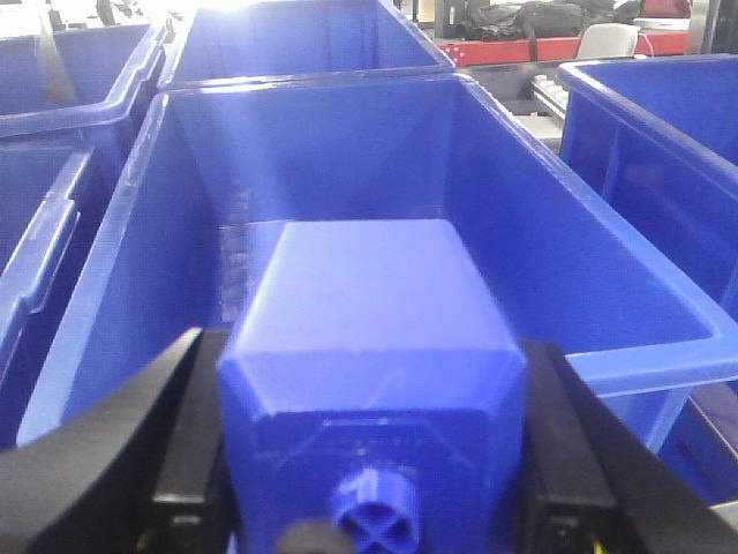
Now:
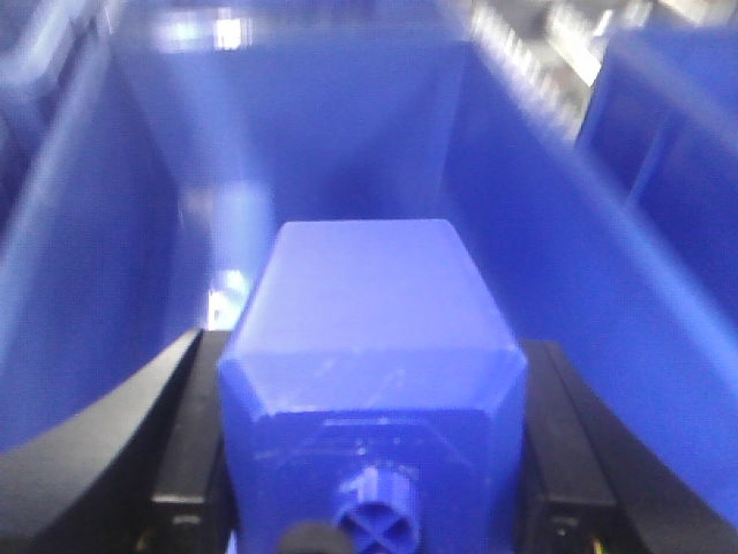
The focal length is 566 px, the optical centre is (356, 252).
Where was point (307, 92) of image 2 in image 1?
[326, 127]
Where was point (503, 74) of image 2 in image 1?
[484, 97]
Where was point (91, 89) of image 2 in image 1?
[157, 121]
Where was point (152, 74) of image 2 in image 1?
[201, 116]
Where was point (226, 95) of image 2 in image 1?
[260, 131]
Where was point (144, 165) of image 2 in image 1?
[193, 189]
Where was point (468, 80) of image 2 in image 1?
[459, 110]
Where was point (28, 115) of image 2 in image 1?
[108, 139]
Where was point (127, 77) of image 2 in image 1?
[181, 119]
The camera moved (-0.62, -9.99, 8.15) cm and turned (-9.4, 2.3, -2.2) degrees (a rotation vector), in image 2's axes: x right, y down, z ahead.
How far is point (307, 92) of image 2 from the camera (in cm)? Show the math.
Match in image 1: (326, 127)
Lens distortion: small
Without the rotation = (326, 127) rotated by (9.4, -2.3, 2.2) degrees = (308, 23)
Shift in y = 23 - 92 = -69 px
Pixels from centre = 23 - 252 = -229 px
Depth = (focal length * move down - pixels from centre * move ahead) / shift = (566 * (-9.99) - (-229) * 8.15) / (-69) = (-5654.34 - (-1866.35)) / (-69) = -3787.99 / (-69) = 54.9 cm
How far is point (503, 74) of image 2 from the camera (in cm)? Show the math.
Match in image 1: (484, 97)
Lens distortion: small
Without the rotation = (484, 97) rotated by (9.4, -2.3, 2.2) degrees = (475, -2)
Shift in y = -2 - 74 = -76 px
Pixels from centre = -2 - 252 = -254 px
Depth = (focal length * move down - pixels from centre * move ahead) / shift = (566 * (-9.99) - (-254) * 8.15) / (-76) = (-5654.34 - (-2070.1)) / (-76) = -3584.24 / (-76) = 47.2 cm
